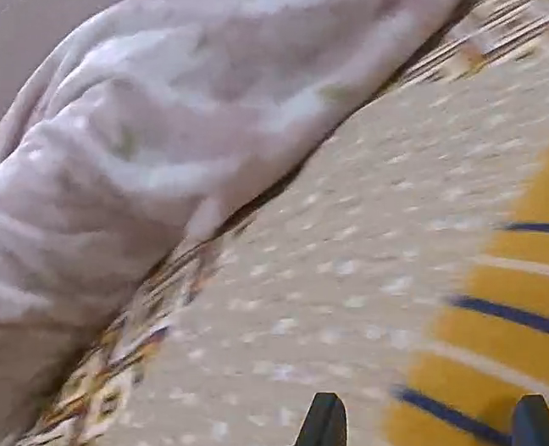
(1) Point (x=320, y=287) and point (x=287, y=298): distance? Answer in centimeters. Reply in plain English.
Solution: Straight-line distance, point (x=320, y=287) to point (x=287, y=298): 3.3 cm.
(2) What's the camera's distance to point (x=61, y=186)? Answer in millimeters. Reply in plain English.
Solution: Point (x=61, y=186) lies at roughly 598 mm from the camera.
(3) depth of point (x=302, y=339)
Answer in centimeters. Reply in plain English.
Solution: Looking through the camera, point (x=302, y=339) is about 36.1 cm away.
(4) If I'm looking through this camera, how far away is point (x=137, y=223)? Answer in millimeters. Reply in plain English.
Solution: The camera is separated from point (x=137, y=223) by 637 mm.
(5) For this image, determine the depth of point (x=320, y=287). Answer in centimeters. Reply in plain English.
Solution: From where the picture was taken, point (x=320, y=287) is about 39.3 cm away.
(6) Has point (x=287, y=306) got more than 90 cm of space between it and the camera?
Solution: no
